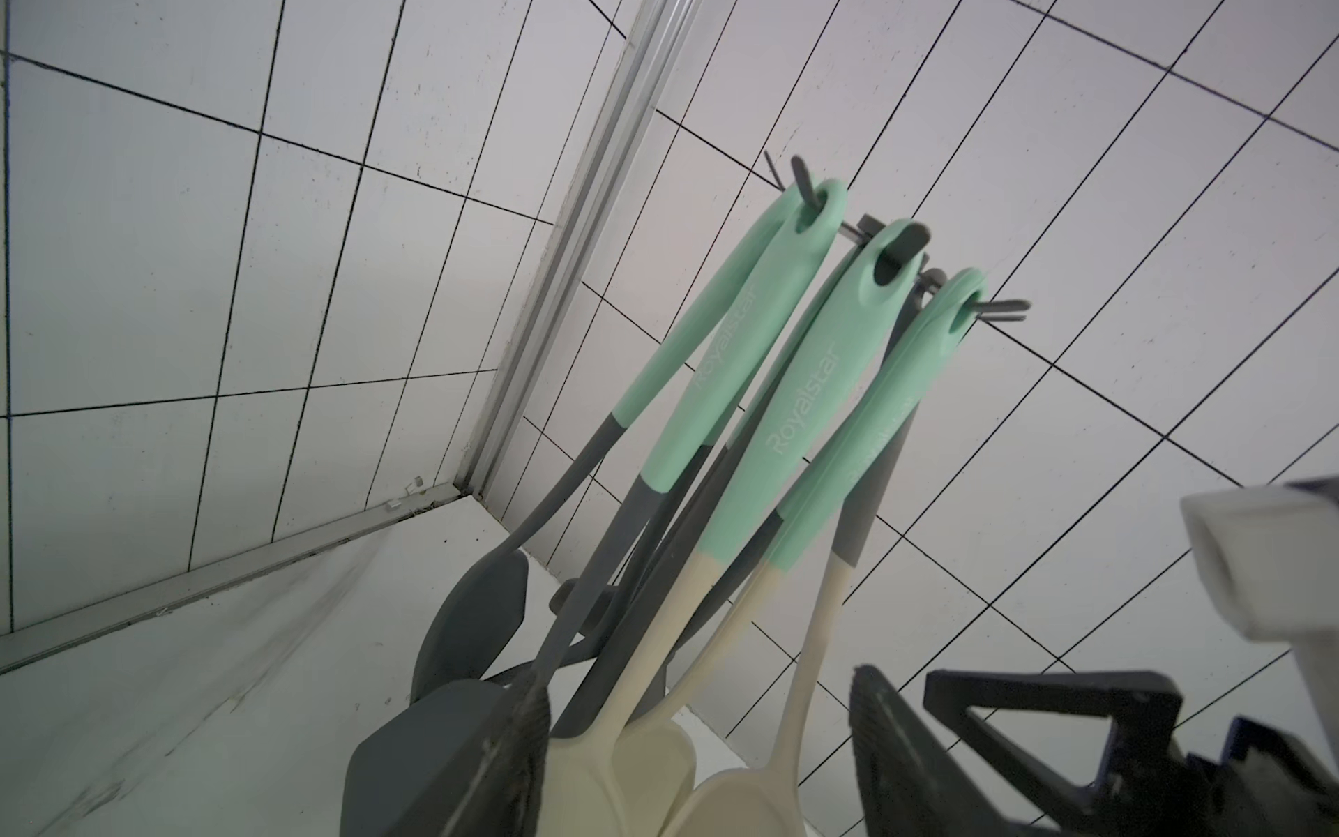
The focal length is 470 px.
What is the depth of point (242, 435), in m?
0.340
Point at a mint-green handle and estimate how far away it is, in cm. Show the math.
Position in the image: (853, 323)
Edges: (710, 554), (878, 283)
Size in pixels = √((878 − 710)² + (554 − 283)²) = 319 px
Real size ≈ 8.9 cm
Distance = focal length × real size ÷ size in pixels = 470 × 8.9 ÷ 319 = 13.1 cm
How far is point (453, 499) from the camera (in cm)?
52.8
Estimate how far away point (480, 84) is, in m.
0.335
